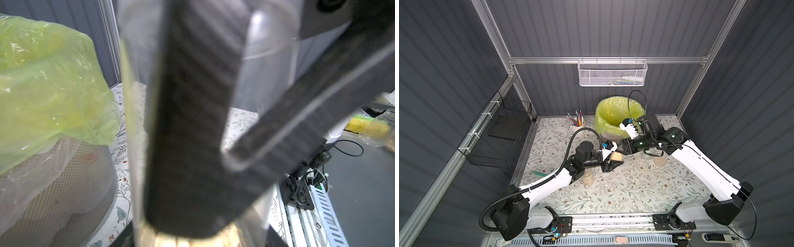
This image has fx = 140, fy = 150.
**how far the green bin bag at [53, 85] from gripper fingers
Measure in m. Answer in a sentence.**
Measured from the fingertips, the green bin bag at [53, 85] is 0.149 metres away.

